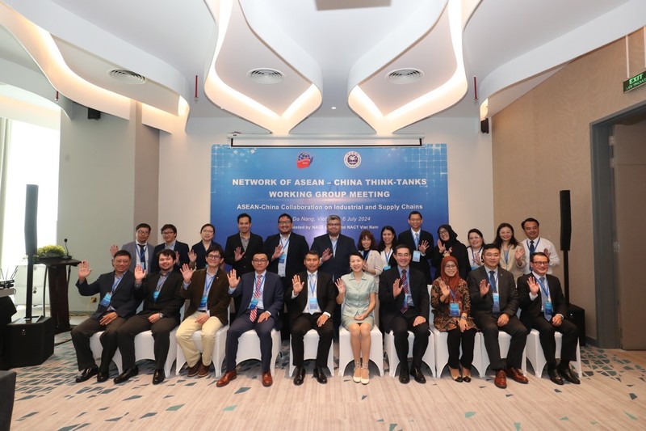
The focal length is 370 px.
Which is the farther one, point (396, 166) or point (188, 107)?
point (396, 166)

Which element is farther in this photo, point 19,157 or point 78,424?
point 19,157

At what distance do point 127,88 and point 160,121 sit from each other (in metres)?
1.60

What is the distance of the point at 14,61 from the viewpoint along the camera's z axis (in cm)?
479

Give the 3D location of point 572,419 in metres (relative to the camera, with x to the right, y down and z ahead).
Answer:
(1.86, 1.52, 2.77)

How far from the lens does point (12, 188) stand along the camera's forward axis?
7.10m

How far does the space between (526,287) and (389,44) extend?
2839 millimetres

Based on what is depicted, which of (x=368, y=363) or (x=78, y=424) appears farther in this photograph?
(x=368, y=363)

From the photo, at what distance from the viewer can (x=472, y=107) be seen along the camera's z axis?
6160 mm

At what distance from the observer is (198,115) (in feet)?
21.4

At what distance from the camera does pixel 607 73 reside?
4250mm

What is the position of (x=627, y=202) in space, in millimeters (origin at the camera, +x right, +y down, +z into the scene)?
(3553, -151, 4320)

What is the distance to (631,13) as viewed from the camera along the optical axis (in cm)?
325

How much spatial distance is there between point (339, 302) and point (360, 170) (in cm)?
309

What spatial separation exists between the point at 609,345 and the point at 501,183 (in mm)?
2931

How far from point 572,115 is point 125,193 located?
6.55 m

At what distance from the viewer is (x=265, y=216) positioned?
20.9 ft

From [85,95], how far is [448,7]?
15.4 ft

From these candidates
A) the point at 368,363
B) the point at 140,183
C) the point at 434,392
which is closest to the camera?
the point at 434,392

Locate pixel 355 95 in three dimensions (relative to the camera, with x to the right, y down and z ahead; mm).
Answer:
(449, -1650, 5070)

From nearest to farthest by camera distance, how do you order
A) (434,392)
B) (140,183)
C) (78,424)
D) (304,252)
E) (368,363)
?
(78,424) < (434,392) < (368,363) < (304,252) < (140,183)

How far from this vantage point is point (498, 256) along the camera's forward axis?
3748 mm

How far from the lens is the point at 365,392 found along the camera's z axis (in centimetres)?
326
